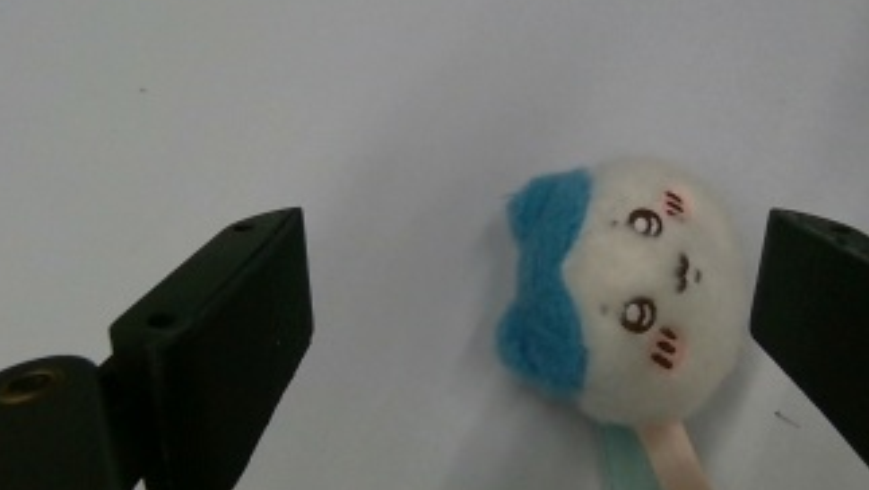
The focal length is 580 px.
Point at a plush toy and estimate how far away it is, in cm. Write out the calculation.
Location: (625, 289)
Endpoints: (496, 330), (737, 351)
Size in the image = √((737 - 496)² + (351 - 330)²) = 242 px
True size ≈ 5.3 cm
Distance from the camera = focal length × true size / size in the image = 580 × 5.3 / 242 = 12.7 cm
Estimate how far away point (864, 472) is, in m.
0.135
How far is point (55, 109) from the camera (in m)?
0.187
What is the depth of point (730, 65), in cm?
17.5
